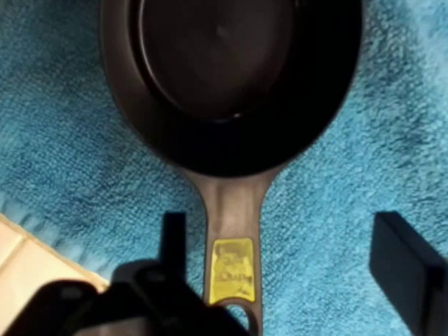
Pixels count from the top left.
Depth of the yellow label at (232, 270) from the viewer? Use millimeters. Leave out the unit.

178

